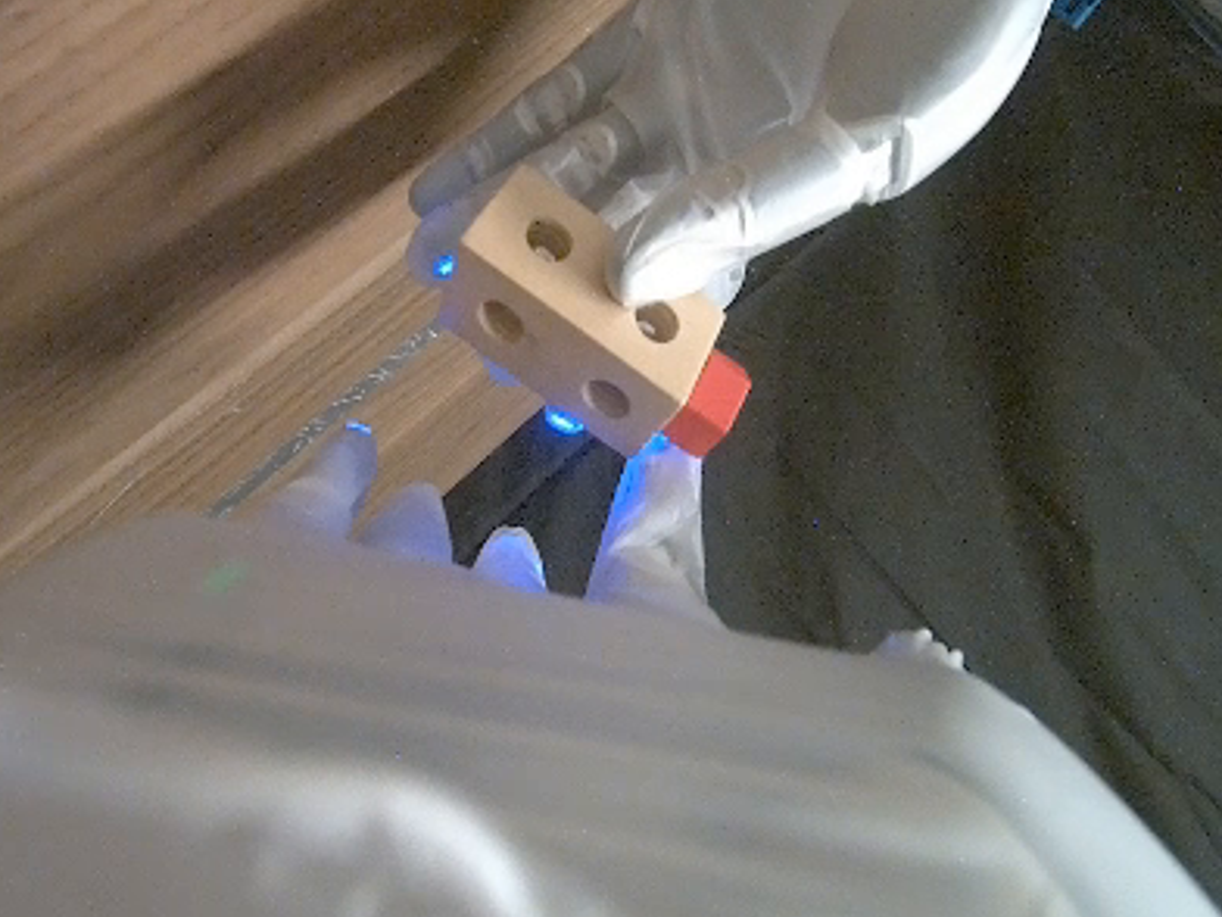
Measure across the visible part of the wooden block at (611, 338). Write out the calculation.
Real span ≈ 5.9 cm
Endpoints: (467, 230), (689, 397)
Span in the image = sqrt((689 - 467)^2 + (397 - 230)^2) = 278 px
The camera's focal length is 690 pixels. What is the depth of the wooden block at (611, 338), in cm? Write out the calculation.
Depth = focal length * real span / span in the image = 690 * 5.9 / 278 = 14.6 cm
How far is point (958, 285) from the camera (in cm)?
74.5
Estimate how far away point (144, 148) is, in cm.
19.3
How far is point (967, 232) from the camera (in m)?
0.766
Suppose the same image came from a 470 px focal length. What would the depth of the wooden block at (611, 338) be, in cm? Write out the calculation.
Depth = focal length * real span / span in the image = 470 * 5.9 / 278 = 10.0 cm
